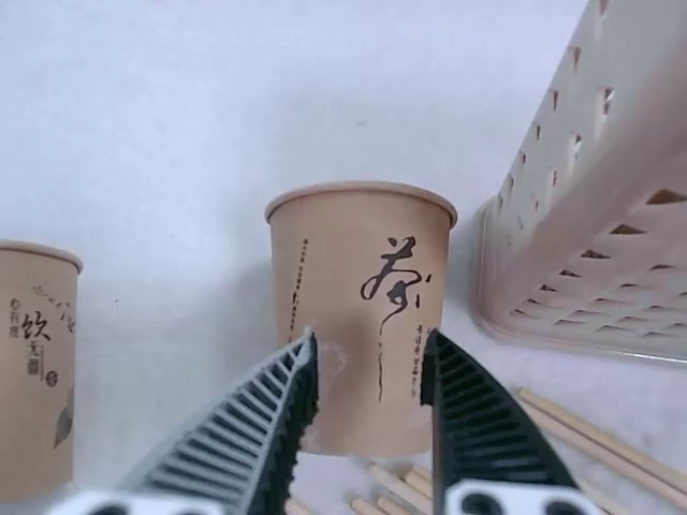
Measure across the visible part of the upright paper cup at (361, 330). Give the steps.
Real span ≈ 7.8 cm
Edges: (361, 182), (361, 455)
Span in the image = 455 - 182 = 273 px
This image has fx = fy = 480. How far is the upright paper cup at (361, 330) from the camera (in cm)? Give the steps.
Distance from the camera = focal length × real span / span in the image = 480 × 7.8 / 273 = 13.7 cm
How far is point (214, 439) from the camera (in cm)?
9.4
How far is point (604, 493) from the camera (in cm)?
18.9
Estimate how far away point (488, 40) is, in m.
0.265
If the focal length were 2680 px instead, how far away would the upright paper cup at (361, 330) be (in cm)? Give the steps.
Distance from the camera = focal length × real span / span in the image = 2680 × 7.8 / 273 = 76.6 cm
